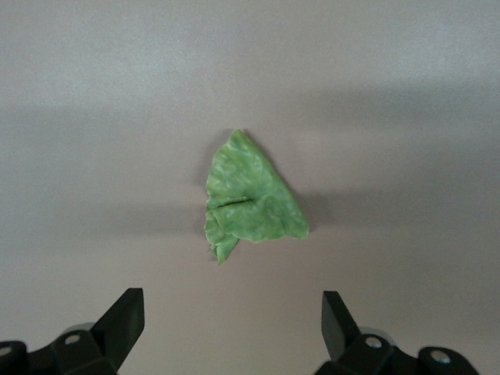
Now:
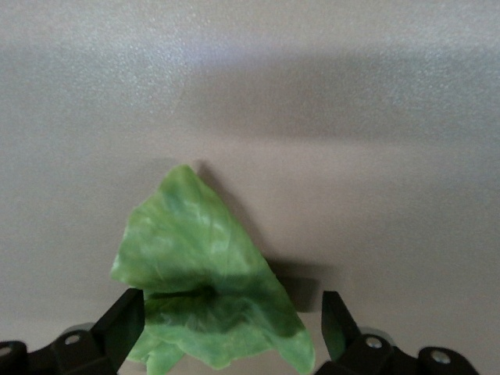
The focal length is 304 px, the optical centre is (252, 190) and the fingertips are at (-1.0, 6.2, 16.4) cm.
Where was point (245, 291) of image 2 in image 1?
[271, 192]
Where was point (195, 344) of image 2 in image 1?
[244, 227]
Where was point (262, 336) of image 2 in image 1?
[280, 222]
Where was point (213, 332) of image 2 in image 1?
[254, 218]
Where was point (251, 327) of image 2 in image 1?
[274, 216]
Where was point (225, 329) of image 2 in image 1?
[260, 216]
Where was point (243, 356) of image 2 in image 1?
[270, 238]
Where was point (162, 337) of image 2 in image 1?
[225, 230]
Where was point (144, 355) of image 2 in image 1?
[215, 242]
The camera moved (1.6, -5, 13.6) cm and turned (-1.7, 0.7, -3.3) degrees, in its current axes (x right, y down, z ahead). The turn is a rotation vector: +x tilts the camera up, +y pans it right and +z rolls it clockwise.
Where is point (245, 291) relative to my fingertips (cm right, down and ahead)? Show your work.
Match in image 1: (271, 192)
Lens distortion: small
Without the rotation = (271, 192) rotated by (1.7, -0.7, 3.3) degrees = (267, 184)
Shift in y = 184 - 291 = -107 px
Pixels from centre = 184 - 190 = -6 px
Depth = (focal length × move down - pixels from centre × move ahead) / shift = (304 × (-5) - (-6) × 13.6) / (-107) = (-1520 - (-81.6)) / (-107) = -1438.4 / (-107) = 13.4 cm
Right of the camera = (x - centre x) × depth / focal length = (245 - 252) × 13.4 / 304 = -0.3 cm
Down from the camera = (y - centre y) × depth / focal length = (291 - 190) × 13.4 / 304 = 4.5 cm
From the fingertips = (right, down, depth) - fingertips = (-0.3, 4.5, 13.4) - (-1.0, 6.2, 16.4) = (0.7, -1.7, -3.0) cm
Is that point where the fingertips would close? no
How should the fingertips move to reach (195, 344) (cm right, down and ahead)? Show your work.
Match in image 1: (244, 227)
Lens distortion: small
Without the rotation = (244, 227) rotated by (1.7, -0.7, 3.3) degrees = (238, 217)
Shift in y = 217 - 344 = -127 px
Pixels from centre = 217 - 190 = 27 px
Depth = (focal length × move down - pixels from centre × move ahead) / shift = (304 × (-5) - 27 × 13.6) / (-127) = (-1520 - 367.2) / (-127) = -1887.2 / (-127) = 14.9 cm
Right of the camera = (x - centre x) × depth / focal length = (195 - 252) × 14.9 / 304 = -2.8 cm
Down from the camera = (y - centre y) × depth / focal length = (344 - 190) × 14.9 / 304 = 7.5 cm
From the fingertips = (right, down, depth) - fingertips = (-2.8, 7.5, 14.9) - (-1.0, 6.2, 16.4) = (-1.8, 1.3, -1.5) cm
Is that point where the fingertips would close? maybe
